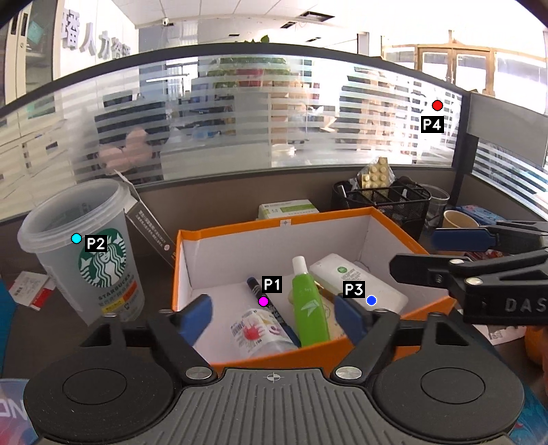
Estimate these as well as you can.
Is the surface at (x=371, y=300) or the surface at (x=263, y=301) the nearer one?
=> The surface at (x=371, y=300)
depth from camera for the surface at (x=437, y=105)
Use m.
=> 0.442 meters
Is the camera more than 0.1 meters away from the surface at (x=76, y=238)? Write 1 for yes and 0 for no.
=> 1
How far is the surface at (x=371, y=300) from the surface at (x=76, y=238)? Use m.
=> 0.317 meters
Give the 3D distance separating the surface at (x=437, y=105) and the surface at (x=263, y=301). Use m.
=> 0.558 meters
